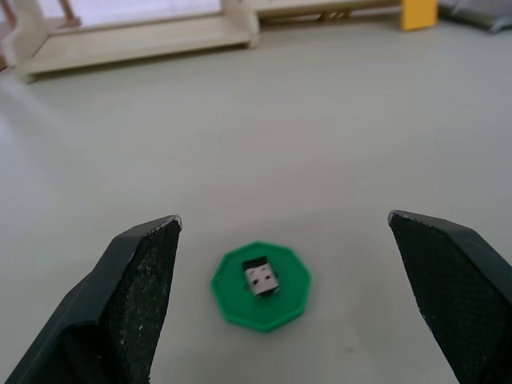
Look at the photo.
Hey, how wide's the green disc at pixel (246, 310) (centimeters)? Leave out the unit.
4.8

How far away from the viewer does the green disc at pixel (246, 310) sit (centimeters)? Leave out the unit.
14.9

